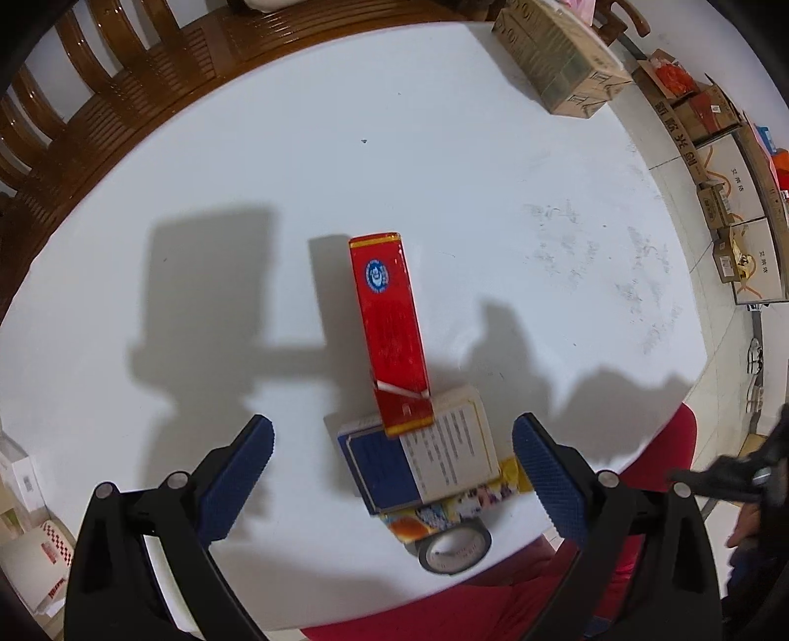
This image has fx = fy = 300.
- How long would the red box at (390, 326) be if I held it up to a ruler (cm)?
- Best guess, 8.7 cm.
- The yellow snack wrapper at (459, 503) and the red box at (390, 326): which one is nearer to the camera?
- The closer one is the red box.
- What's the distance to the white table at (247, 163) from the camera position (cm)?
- Around 17.0 cm.
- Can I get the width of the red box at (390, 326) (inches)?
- It's about 0.9 in across.
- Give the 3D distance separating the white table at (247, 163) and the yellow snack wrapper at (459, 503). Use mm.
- It comes to 262 mm.
